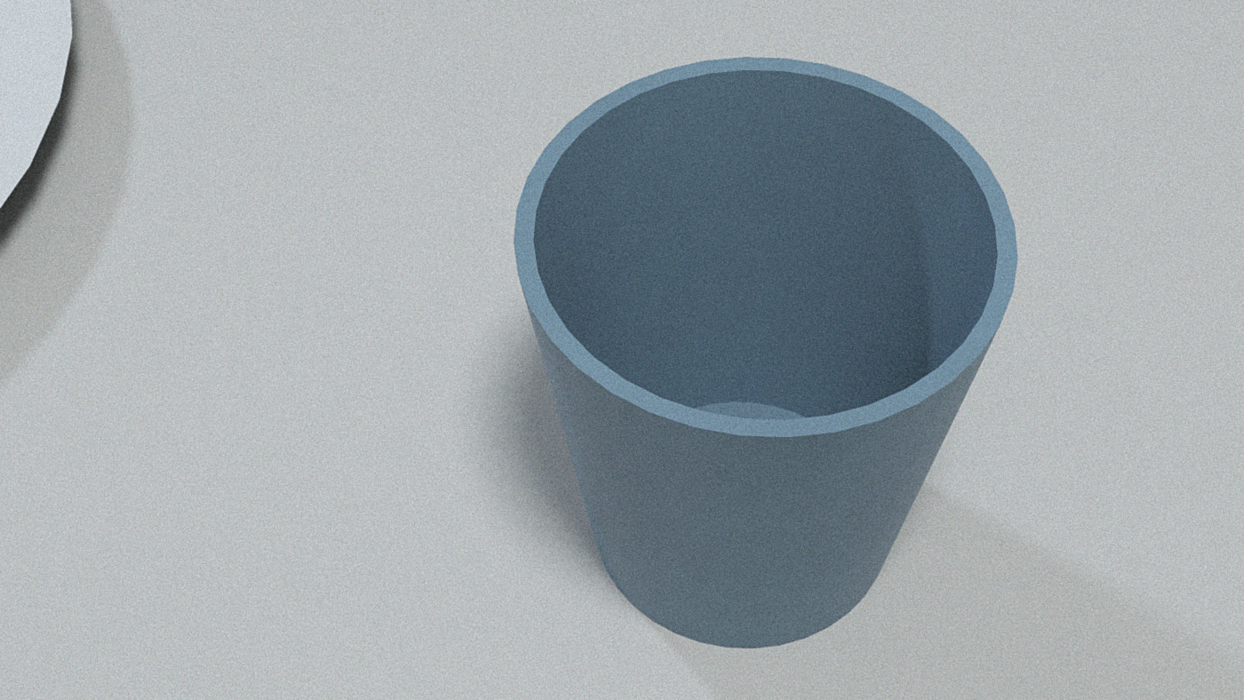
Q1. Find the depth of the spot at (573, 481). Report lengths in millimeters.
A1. 382

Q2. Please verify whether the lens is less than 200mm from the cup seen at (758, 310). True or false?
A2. false

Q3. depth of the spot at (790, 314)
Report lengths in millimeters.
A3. 372

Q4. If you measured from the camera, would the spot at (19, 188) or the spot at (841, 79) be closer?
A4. spot at (841, 79)

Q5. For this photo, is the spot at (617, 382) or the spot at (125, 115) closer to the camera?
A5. spot at (617, 382)

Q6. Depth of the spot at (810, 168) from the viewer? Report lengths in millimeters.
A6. 349

